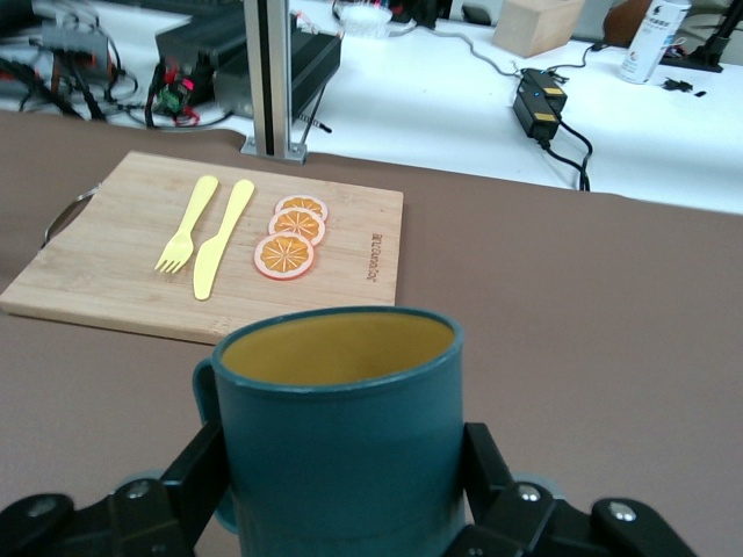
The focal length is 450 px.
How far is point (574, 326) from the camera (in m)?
0.441
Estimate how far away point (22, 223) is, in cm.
45.2
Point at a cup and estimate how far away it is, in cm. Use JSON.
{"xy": [337, 400], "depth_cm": 10.9}
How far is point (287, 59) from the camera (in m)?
0.494
